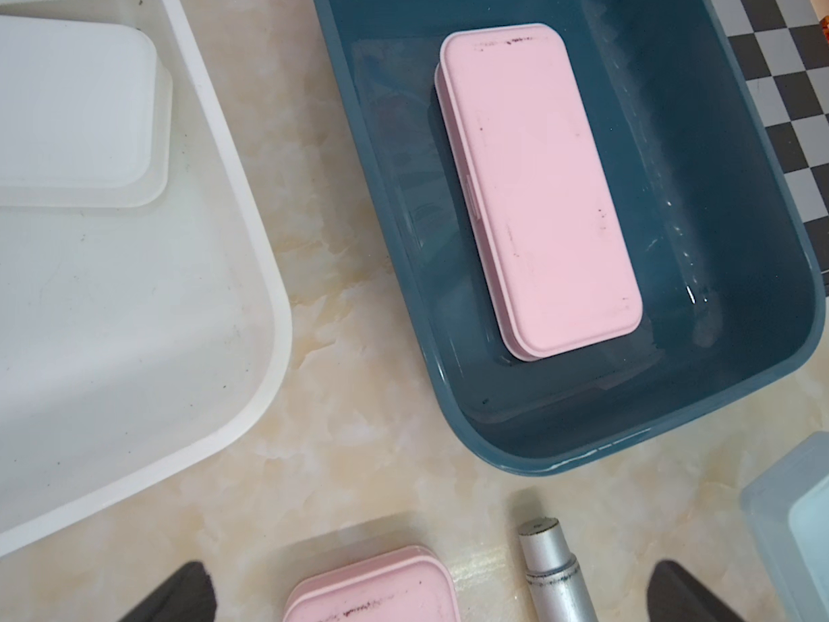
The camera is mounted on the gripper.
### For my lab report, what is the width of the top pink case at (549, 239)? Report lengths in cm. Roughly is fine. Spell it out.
nine centimetres

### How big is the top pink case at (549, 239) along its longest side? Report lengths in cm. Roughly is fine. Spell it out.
nineteen centimetres

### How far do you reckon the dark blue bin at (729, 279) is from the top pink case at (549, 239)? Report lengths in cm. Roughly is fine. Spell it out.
fourteen centimetres

